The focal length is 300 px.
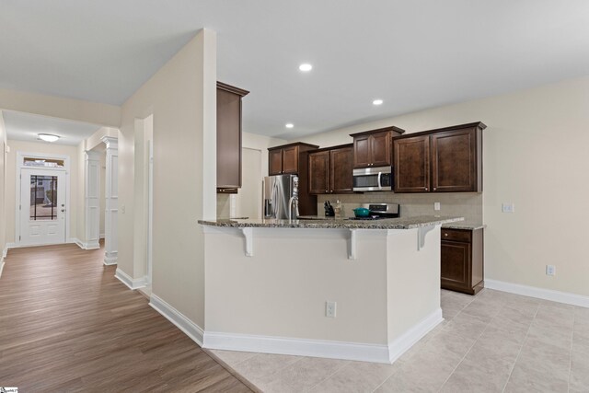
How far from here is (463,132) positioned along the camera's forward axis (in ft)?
13.4

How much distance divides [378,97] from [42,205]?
28.1 ft

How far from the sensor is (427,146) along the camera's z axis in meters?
4.38

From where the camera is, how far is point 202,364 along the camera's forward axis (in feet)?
7.30

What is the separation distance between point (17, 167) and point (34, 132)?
5.81ft

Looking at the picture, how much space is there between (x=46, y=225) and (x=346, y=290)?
8.71 metres

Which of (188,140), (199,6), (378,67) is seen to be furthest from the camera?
(378,67)

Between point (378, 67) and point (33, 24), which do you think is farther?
point (378, 67)

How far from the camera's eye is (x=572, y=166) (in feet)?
11.7

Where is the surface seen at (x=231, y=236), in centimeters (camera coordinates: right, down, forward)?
(-52, 33, 247)

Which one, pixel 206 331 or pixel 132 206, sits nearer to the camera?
pixel 206 331

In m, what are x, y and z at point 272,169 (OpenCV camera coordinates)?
(-0.47, -0.58, 6.52)

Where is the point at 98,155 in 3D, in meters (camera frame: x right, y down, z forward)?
(-4.85, -1.02, 7.39)

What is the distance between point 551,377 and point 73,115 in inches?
233

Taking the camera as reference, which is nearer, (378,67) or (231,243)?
(231,243)

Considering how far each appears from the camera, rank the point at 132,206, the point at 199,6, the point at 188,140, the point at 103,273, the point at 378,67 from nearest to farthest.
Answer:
the point at 199,6
the point at 188,140
the point at 378,67
the point at 132,206
the point at 103,273

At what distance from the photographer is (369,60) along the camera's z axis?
3082 millimetres

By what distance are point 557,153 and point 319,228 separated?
339cm

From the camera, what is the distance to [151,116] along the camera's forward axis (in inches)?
157

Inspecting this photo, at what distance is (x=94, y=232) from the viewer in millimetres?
7363

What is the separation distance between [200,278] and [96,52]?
242cm

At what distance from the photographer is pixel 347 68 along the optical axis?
3277 mm

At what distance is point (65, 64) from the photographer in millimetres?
3189
